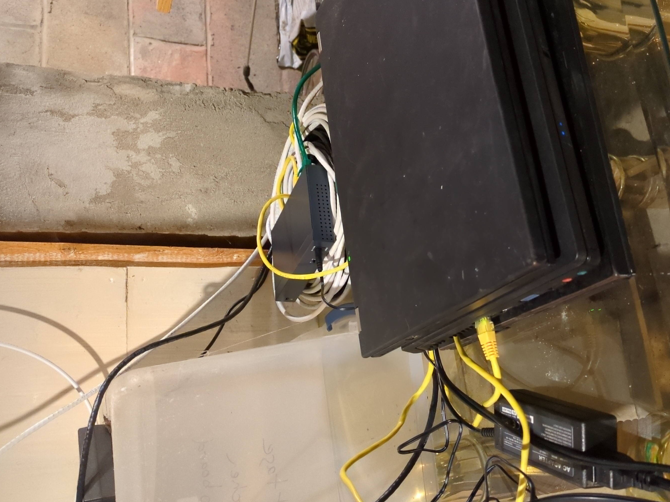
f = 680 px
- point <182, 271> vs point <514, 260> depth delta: 53.3 centimetres.
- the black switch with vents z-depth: 77.1 centimetres.
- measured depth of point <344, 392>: 76.1 centimetres.
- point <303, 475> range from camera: 72.1 centimetres.
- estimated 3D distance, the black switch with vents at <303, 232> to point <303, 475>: 26.3 centimetres.
